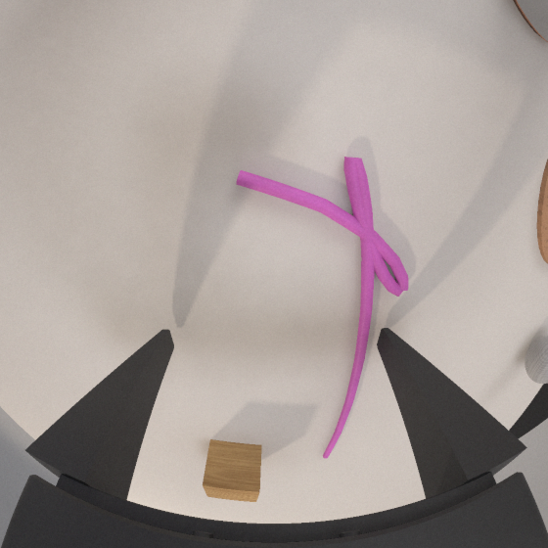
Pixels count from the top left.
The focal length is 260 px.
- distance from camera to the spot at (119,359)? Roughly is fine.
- ~142 millimeters
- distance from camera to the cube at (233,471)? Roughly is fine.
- ~162 millimeters
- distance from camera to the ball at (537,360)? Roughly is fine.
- ~121 millimeters
